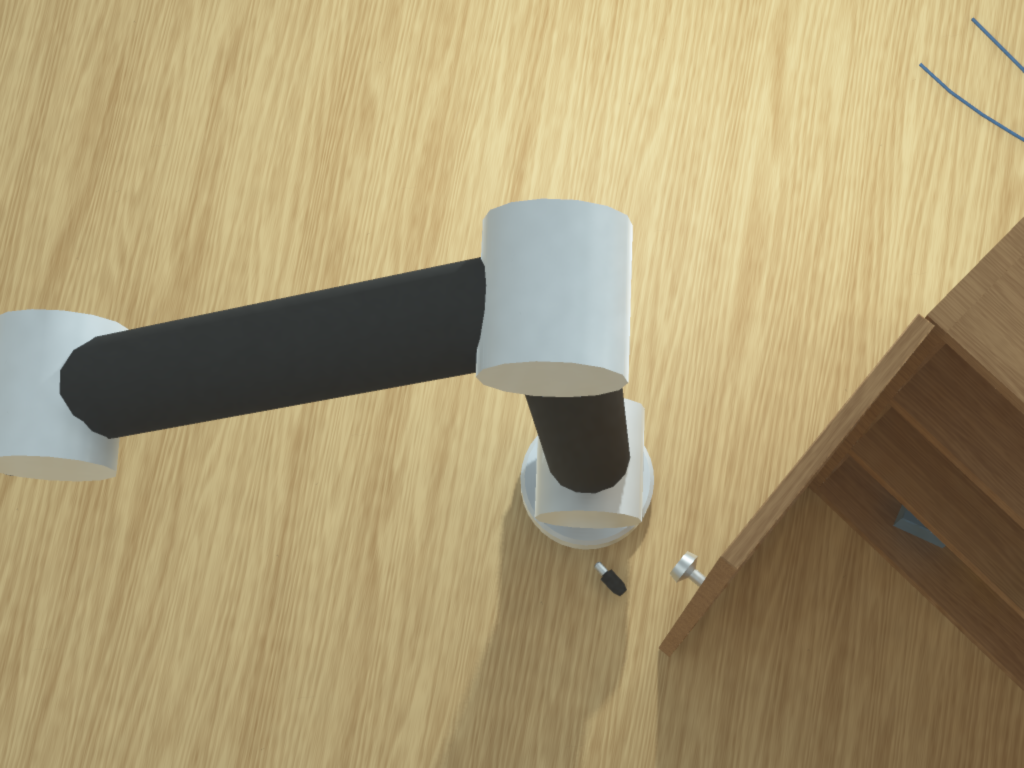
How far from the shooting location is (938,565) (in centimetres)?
189.4

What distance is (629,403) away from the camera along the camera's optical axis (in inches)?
70.77

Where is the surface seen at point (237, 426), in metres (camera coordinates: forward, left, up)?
(1.949, 0.275, -0.043)

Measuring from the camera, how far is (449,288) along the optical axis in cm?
127.6

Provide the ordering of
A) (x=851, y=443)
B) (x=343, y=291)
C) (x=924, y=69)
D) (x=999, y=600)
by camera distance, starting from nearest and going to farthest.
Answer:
(x=343, y=291)
(x=851, y=443)
(x=999, y=600)
(x=924, y=69)

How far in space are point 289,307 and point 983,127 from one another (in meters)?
0.963

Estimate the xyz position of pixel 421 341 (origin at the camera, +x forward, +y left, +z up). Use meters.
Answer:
(1.283, 0.060, 0.028)

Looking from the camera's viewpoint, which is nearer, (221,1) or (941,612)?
(941,612)

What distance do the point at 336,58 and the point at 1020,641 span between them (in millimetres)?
912

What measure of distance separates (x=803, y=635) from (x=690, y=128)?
535 mm

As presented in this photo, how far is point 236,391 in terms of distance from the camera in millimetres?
1345

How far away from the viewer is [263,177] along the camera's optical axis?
2.009 m

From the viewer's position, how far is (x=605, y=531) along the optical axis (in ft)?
6.189

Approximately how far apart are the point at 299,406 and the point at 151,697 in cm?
32.0

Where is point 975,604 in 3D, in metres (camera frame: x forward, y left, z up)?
(1.885, -0.450, -0.214)

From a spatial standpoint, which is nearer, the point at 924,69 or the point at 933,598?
the point at 933,598

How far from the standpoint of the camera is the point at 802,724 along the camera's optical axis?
187.7 centimetres

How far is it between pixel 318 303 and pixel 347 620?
64.9 cm

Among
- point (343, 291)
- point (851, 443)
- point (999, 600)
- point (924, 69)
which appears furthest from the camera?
point (924, 69)

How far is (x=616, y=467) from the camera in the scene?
171.0cm

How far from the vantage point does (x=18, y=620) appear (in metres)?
1.905

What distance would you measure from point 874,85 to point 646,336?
363 mm

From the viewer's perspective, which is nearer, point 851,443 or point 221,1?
point 851,443
